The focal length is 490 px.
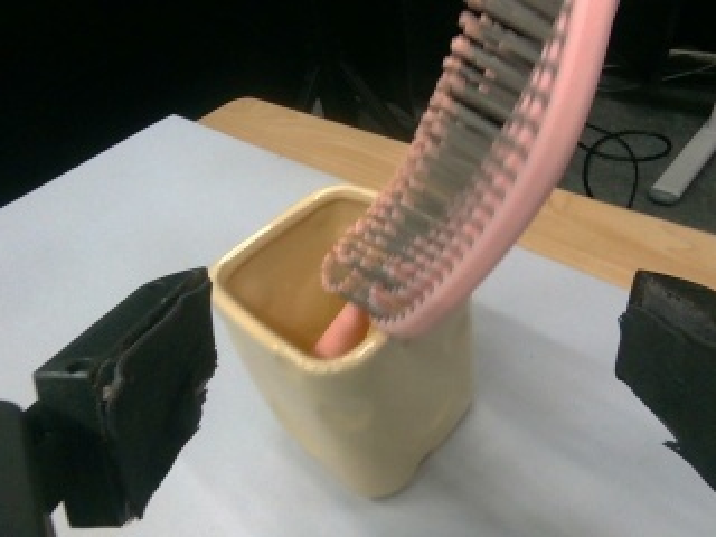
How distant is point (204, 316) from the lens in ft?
0.280

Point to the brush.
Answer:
(475, 168)

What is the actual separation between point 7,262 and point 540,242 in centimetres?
43.2

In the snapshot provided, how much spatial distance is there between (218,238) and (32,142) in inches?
39.32

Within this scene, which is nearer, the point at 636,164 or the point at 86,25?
the point at 86,25

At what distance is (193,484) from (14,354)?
7.18 inches

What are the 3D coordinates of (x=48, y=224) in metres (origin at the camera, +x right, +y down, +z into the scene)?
(-0.282, -0.040, 0.445)

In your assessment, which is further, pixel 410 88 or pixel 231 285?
pixel 410 88

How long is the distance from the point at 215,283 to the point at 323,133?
373 mm

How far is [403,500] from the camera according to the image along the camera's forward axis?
0.727ft

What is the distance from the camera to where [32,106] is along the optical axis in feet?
3.564

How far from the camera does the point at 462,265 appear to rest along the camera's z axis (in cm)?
10.9

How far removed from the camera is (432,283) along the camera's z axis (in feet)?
0.390

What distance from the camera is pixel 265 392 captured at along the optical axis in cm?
21.2

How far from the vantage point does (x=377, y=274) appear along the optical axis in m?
0.138

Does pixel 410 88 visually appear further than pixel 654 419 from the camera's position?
Yes

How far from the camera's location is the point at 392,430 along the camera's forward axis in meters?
0.183

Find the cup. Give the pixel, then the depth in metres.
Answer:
(352, 370), 0.149 metres

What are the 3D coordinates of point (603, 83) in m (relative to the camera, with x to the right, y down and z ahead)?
(0.872, -0.657, 1.703)
